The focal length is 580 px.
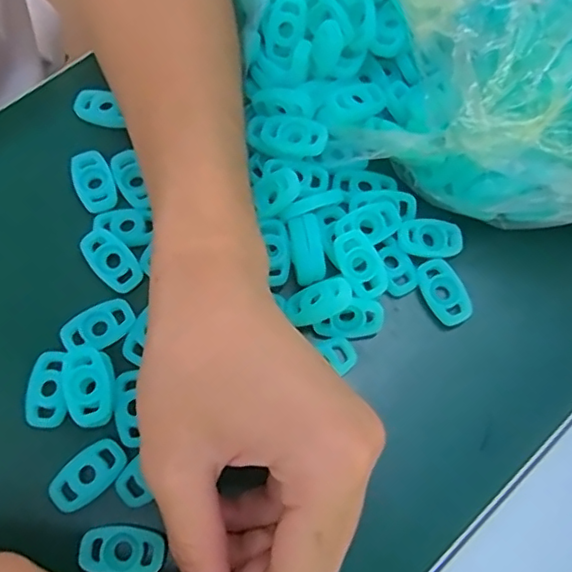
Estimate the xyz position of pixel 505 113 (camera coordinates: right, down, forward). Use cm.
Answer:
(8.5, -6.7, 22.4)

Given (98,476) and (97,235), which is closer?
(98,476)

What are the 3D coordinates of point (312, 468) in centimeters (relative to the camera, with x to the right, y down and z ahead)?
(0.8, 5.5, 17.6)

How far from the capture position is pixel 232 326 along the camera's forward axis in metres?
0.196

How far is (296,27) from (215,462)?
0.674ft

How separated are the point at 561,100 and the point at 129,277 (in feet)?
0.643

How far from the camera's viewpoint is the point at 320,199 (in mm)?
276

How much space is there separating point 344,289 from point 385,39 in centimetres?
13.3

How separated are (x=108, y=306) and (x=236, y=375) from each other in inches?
3.95

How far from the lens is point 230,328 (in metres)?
0.195

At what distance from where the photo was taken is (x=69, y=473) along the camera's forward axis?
0.240 meters

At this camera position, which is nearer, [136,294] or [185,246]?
[185,246]

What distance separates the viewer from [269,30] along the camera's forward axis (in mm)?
287

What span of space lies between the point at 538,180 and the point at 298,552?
0.178 meters

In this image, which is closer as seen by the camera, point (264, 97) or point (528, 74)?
point (528, 74)

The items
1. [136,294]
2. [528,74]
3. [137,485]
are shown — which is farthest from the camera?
[136,294]

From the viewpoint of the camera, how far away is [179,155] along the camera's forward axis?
0.742 feet

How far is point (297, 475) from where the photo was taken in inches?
6.96

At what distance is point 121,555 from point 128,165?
6.88 inches

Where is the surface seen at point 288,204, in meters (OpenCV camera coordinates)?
(0.001, -0.038, 0.271)

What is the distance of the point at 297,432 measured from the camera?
0.179 meters

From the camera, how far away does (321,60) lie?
287mm

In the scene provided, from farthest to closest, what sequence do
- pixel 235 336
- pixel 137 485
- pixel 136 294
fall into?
pixel 136 294 → pixel 137 485 → pixel 235 336
